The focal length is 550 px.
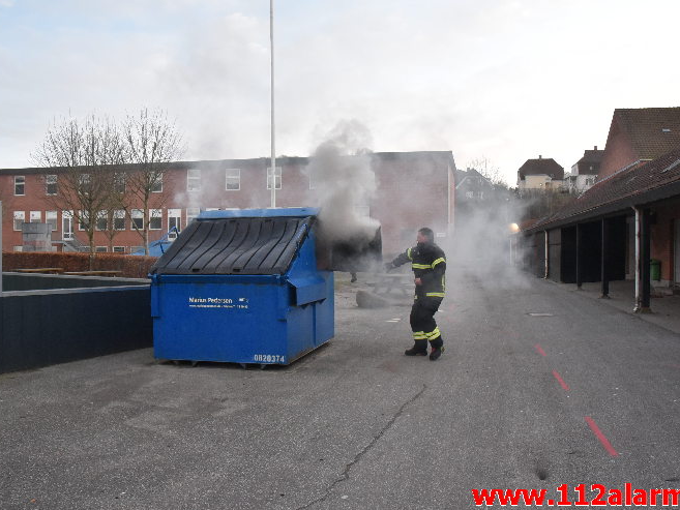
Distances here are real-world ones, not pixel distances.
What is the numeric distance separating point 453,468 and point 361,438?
0.82 meters

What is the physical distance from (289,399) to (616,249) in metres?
19.1

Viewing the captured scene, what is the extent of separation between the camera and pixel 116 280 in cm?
956

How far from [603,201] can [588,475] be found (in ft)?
44.6

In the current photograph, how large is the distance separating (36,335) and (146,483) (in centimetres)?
412

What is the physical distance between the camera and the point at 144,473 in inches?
139

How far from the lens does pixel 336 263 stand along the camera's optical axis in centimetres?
758

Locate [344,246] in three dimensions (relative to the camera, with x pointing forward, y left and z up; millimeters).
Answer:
(7676, -58, 115)

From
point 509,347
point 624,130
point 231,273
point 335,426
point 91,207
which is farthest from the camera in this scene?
point 624,130

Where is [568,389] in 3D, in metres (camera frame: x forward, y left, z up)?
(5.47, -2.30, -1.35)

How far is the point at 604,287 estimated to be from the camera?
48.7 feet

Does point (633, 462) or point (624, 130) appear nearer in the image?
point (633, 462)

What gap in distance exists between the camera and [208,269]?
258 inches

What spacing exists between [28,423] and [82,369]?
83.0 inches

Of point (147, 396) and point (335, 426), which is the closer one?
point (335, 426)

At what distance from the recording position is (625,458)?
364cm

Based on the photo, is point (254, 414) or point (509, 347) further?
point (509, 347)

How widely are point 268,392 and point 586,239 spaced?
1700 cm

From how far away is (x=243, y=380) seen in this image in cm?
605

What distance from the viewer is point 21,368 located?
255 inches

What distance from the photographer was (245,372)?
640cm

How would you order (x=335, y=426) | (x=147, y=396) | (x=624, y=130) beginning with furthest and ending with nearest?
(x=624, y=130) → (x=147, y=396) → (x=335, y=426)

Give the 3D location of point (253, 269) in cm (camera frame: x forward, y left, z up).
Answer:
(639, 101, -17)
